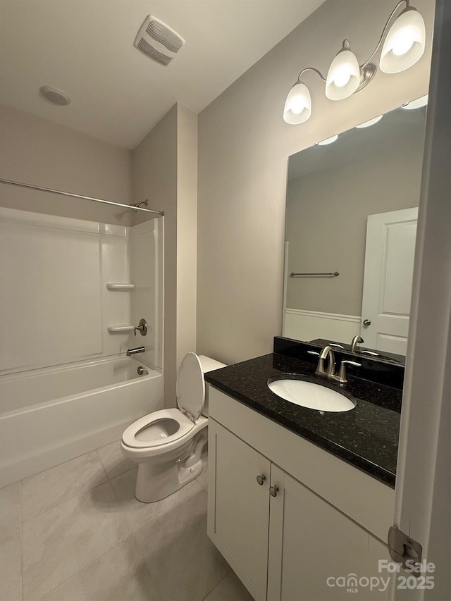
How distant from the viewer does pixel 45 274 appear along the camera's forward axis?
2.20 m

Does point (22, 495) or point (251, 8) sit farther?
point (22, 495)

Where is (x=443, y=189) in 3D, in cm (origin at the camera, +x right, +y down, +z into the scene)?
(26, -13, 29)

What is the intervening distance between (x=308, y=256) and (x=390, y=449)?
97 cm

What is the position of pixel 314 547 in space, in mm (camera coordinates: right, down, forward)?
(263, 731, 718)

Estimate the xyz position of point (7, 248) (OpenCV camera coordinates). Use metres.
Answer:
(-1.82, -0.44, 2.03)

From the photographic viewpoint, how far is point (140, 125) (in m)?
2.19

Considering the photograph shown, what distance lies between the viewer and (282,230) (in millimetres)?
1451

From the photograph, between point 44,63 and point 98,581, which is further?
point 44,63

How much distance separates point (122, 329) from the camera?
2.55m

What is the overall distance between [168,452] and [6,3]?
8.33ft

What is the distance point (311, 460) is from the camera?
0.71 metres

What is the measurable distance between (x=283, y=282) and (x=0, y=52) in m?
2.27

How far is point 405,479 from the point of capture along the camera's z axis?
333 mm

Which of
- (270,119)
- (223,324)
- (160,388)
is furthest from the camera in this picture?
(160,388)

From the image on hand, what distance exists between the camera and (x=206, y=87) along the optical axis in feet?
5.74

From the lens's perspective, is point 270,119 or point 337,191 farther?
point 270,119

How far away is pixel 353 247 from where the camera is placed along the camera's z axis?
46.7 inches

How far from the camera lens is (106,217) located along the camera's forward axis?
8.37 ft

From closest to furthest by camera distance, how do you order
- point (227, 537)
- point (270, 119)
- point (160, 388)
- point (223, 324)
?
point (227, 537) < point (270, 119) < point (223, 324) < point (160, 388)

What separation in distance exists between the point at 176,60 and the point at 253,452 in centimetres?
224

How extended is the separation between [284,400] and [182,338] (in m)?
1.31

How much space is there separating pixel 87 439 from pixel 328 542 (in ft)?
5.97
